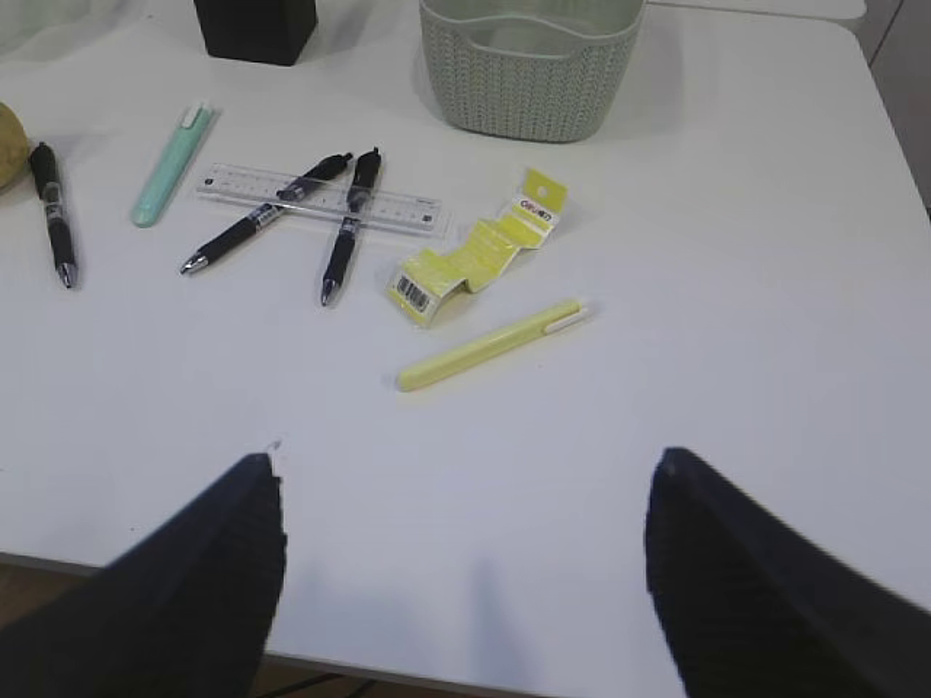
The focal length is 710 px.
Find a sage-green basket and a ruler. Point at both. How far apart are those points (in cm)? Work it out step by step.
Sage-green basket: at (521, 69), depth ≈ 47.5 cm
Ruler: at (405, 214), depth ≈ 46.2 cm
Gap across the image ≈ 12.4 cm
Depth gap = 47.5 - 46.2 = 1.3 cm
Straight-line distance = √(gap across the image² + depth gap²) = √(12.4² + 1.3²) = 12.5 cm
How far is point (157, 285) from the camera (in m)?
0.44
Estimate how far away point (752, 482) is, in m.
0.36
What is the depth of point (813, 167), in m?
0.52
